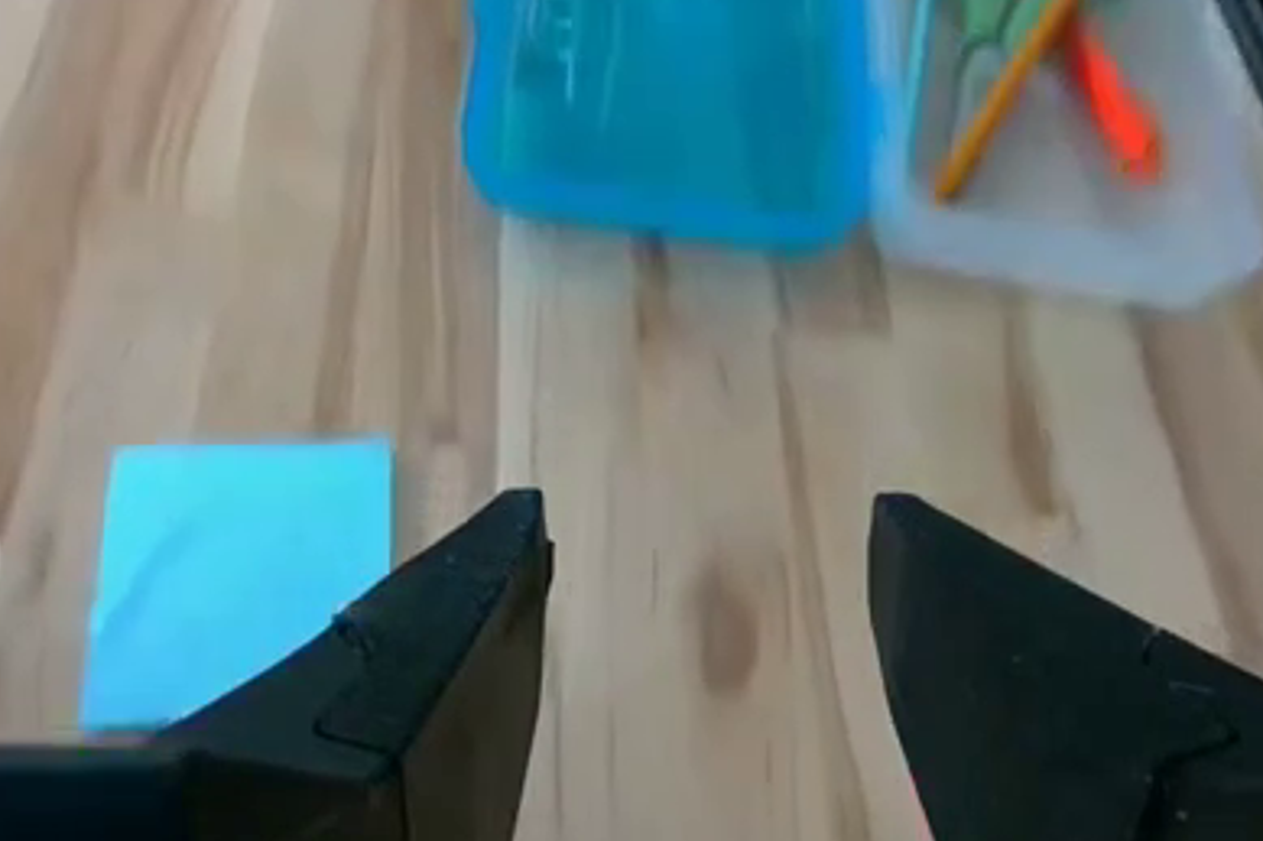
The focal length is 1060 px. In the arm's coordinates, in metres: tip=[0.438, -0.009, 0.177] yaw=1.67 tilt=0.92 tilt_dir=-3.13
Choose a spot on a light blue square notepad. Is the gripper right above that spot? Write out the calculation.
Light blue square notepad: at (245, 569)
Where the gripper would land: (587, 834)
Offset right in the image ≈ -0.094 m
Offset up in the image ≈ 0.062 m
Image right, in the arm's axes = (cos(yaw), sin(yaw)) = (cos(1.67), sin(1.67)) = (-0.099, 0.995)
Image up, in the arm's axes = (-sin(yaw), cos(yaw)) = (-0.995, -0.099)
Move = offset right × image right + offset up × image up = -0.094 × (-0.099, 0.995) + 0.062 × (-0.995, -0.099) = (-0.052, -0.100) m
New position = tip + move = (0.438, -0.009) + (-0.052, -0.100) = (0.386, -0.109) m
Length of the move = √((-0.052)² + (-0.100)²) = 0.113 m
Lined up (within 0.02 m)? 0.113 ≥ 0.02, so no
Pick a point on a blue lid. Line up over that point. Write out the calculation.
Blue lid: at (667, 11)
Where the gripper would land: (587, 834)
Offset right in the image ≈ 0.024 m
Offset up in the image ≈ 0.302 m
Image right, in the arm's axes = (cos(yaw), sin(yaw)) = (cos(1.67), sin(1.67)) = (-0.099, 0.995)
Image up, in the arm's axes = (-sin(yaw), cos(yaw)) = (-0.995, -0.099)
Move = offset right × image right + offset up × image up = 0.024 × (-0.099, 0.995) + 0.302 × (-0.995, -0.099) = (-0.303, -0.006) m
New position = tip + move = (0.438, -0.009) + (-0.303, -0.006) = (0.135, -0.015) m
Length of the move = √((-0.303)² + (-0.006)²) = 0.303 m
Lined up already (within 0.02 m)? 0.303 ≥ 0.02, so no
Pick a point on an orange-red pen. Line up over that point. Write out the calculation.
Orange-red pen: at (1112, 102)
Where the gripper would land: (587, 834)
Offset right in the image ≈ 0.200 m
Offset up in the image ≈ 0.267 m
Image right, in the arm's axes = (cos(yaw), sin(yaw)) = (cos(1.67), sin(1.67)) = (-0.099, 0.995)
Image up, in the arm's axes = (-sin(yaw), cos(yaw)) = (-0.995, -0.099)
Move = offset right × image right + offset up × image up = 0.200 × (-0.099, 0.995) + 0.267 × (-0.995, -0.099) = (-0.285, 0.173) m
New position = tip + move = (0.438, -0.009) + (-0.285, 0.173) = (0.153, 0.164) m
Length of the move = √((-0.285)² + 0.173²) = 0.333 m
Lined up already (within 0.02 m)? 0.333 ≥ 0.02, so no
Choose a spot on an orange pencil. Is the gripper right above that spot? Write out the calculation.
Orange pencil: at (1011, 69)
Where the gripper would land: (587, 834)
Offset right in the image ≈ 0.159 m
Offset up in the image ≈ 0.276 m
Image right, in the arm's axes = (cos(yaw), sin(yaw)) = (cos(1.67), sin(1.67)) = (-0.099, 0.995)
Image up, in the arm's axes = (-sin(yaw), cos(yaw)) = (-0.995, -0.099)
Move = offset right × image right + offset up × image up = 0.159 × (-0.099, 0.995) + 0.276 × (-0.995, -0.099) = (-0.290, 0.131) m
New position = tip + move = (0.438, -0.009) + (-0.290, 0.131) = (0.148, 0.122) m
Length of the move = √((-0.290)² + 0.131²) = 0.318 m
Lined up (within 0.02 m)? 0.318 ≥ 0.02, so no
